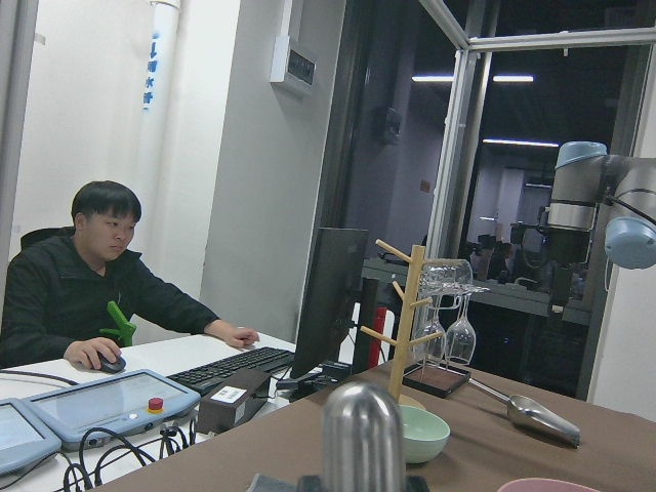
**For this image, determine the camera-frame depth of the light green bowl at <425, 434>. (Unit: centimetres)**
81.7

